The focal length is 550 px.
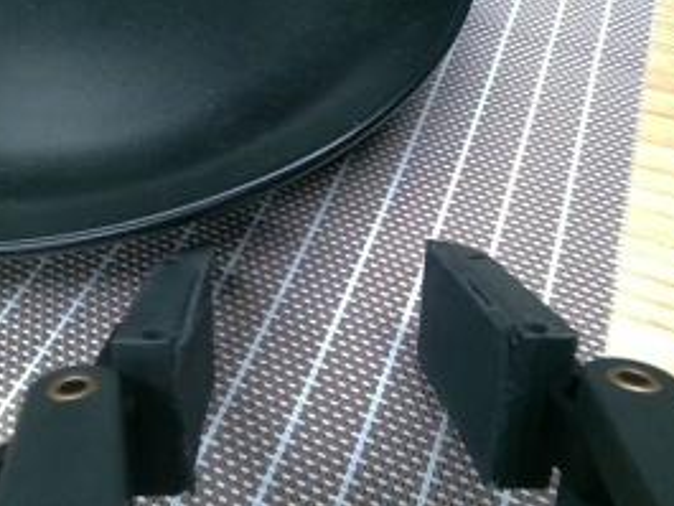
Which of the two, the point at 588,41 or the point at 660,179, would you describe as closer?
the point at 660,179

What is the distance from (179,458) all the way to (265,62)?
113 millimetres

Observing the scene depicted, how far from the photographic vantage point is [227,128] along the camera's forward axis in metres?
0.134

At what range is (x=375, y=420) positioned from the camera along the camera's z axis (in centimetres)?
10.6

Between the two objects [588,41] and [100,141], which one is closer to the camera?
[100,141]

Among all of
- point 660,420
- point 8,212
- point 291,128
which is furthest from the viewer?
point 291,128

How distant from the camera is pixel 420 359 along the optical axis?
108mm

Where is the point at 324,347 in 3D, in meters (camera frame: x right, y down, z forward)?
(-0.003, 0.019, 0.113)

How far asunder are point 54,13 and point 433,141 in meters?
0.116

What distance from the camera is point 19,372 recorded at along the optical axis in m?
0.104

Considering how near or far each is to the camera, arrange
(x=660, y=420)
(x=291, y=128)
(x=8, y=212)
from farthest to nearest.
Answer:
(x=291, y=128) > (x=8, y=212) > (x=660, y=420)

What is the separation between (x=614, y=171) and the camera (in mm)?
143

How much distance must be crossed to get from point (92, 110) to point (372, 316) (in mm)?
88

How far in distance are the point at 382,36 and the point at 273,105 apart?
1.36 inches

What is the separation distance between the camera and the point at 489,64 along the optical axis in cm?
16.1

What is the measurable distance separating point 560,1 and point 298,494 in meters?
0.164

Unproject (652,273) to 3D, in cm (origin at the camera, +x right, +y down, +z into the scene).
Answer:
(6.8, 0.4, 12.8)

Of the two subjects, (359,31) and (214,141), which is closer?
(214,141)

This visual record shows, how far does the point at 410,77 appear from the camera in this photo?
12.3cm

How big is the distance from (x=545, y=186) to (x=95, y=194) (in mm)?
105

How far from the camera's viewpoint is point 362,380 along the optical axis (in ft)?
0.361

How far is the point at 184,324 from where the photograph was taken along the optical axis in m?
0.069

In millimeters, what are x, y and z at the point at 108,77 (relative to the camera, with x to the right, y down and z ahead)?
(-62, -47, 142)
